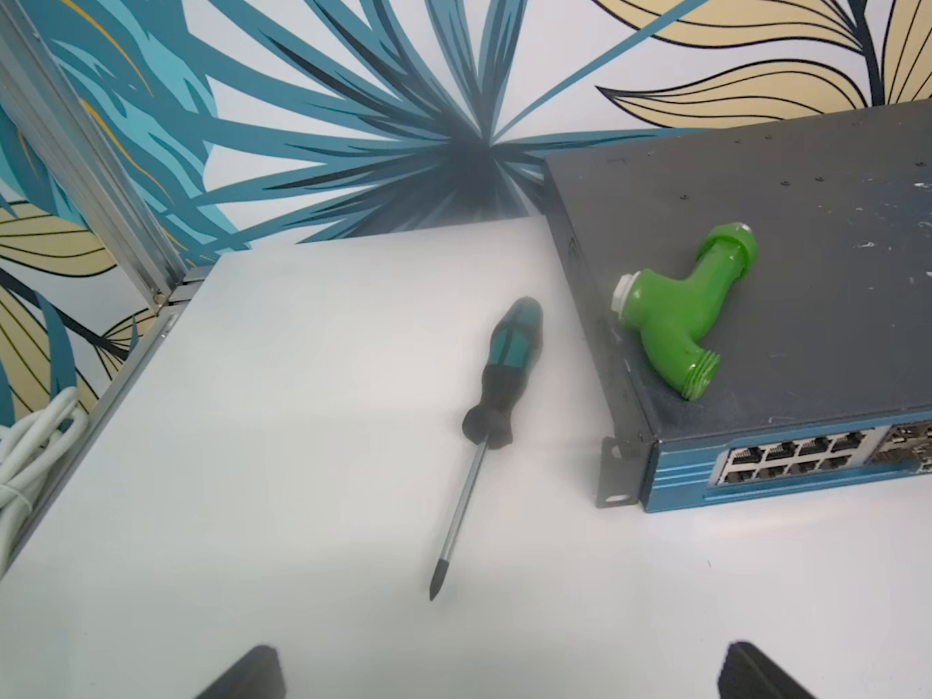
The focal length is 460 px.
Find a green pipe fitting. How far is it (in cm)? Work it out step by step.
Location: (664, 308)
Opposite edges: (621, 278), (719, 313)
Size in the image = √((719 − 621)² + (313 − 278)²) = 104 px
Actual size ≈ 4.5 cm
Distance from the camera = focal length × actual size / size in the image = 460 × 4.5 / 104 = 19.9 cm
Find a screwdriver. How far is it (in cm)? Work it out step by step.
Location: (516, 336)
Opposite edges: (435, 596), (529, 297)
Size in the image = √((529 − 435)² + (596 − 297)²) = 313 px
Actual size ≈ 16.3 cm
Distance from the camera = focal length × actual size / size in the image = 460 × 16.3 / 313 = 24.0 cm
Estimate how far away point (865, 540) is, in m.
0.188
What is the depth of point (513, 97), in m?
0.352
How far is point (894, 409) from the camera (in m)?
0.178
